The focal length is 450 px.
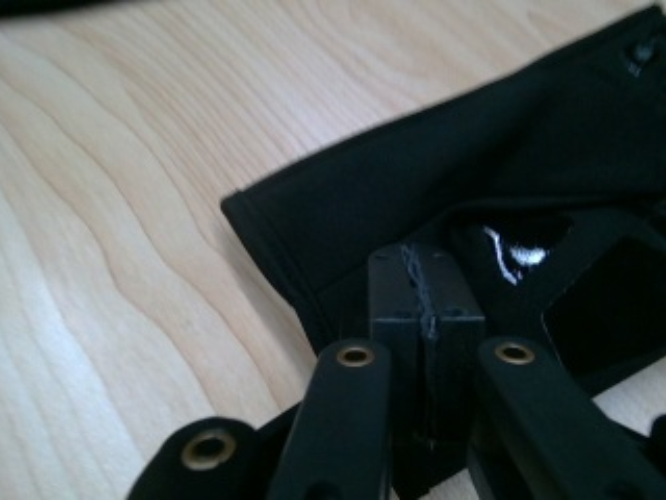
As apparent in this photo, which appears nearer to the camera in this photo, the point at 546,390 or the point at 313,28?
the point at 546,390

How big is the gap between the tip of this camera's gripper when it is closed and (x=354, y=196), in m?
0.025

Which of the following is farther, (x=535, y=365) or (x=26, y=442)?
(x=26, y=442)

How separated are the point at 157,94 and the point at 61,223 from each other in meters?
0.059

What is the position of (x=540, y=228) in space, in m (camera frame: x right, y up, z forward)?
(0.055, 0.006, 0.116)

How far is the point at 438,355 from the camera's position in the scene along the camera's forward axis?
2.83 inches

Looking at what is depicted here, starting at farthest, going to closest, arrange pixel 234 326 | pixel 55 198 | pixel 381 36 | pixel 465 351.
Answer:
1. pixel 381 36
2. pixel 55 198
3. pixel 234 326
4. pixel 465 351

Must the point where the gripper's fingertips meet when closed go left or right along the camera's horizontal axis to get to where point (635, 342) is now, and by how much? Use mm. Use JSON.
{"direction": "right", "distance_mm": 49}

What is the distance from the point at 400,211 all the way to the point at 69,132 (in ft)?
0.400

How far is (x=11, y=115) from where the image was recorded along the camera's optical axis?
0.552 feet

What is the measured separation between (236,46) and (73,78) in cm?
6.1

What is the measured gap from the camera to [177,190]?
0.490 ft

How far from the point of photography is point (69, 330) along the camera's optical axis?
12.8 centimetres

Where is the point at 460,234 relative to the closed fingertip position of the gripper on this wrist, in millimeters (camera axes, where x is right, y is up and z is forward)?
(16, 11, 5)

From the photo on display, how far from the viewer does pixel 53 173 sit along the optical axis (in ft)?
0.508

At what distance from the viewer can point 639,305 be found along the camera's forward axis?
9.9 cm

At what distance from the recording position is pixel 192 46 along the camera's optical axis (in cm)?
18.3

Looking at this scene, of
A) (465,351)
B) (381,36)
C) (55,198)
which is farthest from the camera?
(381,36)

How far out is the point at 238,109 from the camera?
0.166 meters

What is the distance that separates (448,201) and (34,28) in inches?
7.22

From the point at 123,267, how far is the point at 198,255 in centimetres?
2.2

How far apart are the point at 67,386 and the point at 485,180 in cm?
12.5

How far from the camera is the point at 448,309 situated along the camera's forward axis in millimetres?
74

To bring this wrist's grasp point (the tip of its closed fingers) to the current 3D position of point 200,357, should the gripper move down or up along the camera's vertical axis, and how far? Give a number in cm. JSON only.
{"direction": "down", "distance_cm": 2.2}

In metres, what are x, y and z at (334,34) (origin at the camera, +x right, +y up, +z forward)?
(0.001, 0.088, 0.184)

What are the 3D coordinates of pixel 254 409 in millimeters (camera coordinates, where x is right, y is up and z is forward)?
(-19, -40, 115)

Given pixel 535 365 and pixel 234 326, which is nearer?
pixel 535 365
